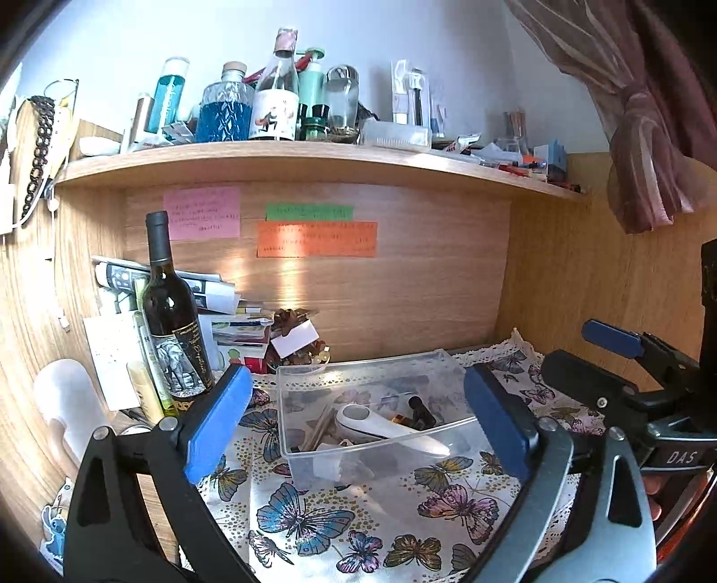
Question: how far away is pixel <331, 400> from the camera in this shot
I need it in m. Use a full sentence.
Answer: The z-distance from the camera to pixel <331, 400> is 0.396 meters.

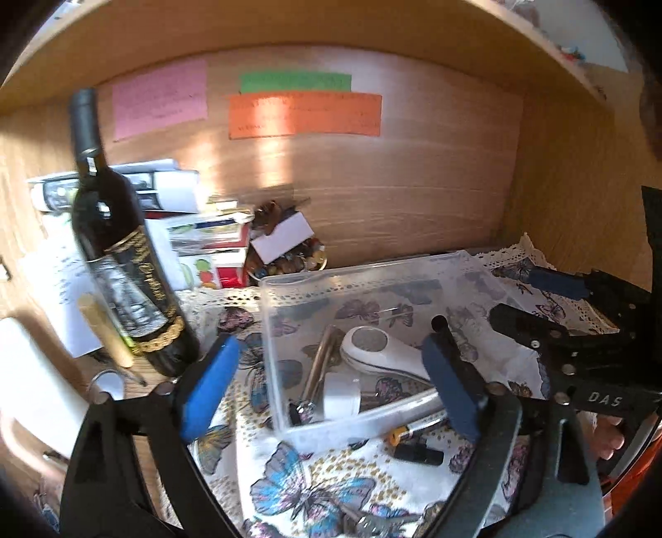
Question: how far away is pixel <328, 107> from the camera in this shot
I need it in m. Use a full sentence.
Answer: The z-distance from the camera to pixel <328, 107> is 0.289 meters.

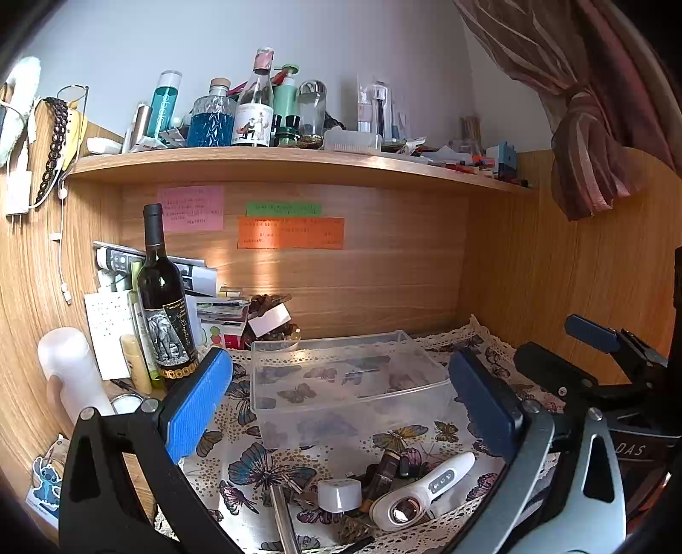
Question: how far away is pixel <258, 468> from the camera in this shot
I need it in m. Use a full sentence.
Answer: The z-distance from the camera to pixel <258, 468> is 0.224 meters.

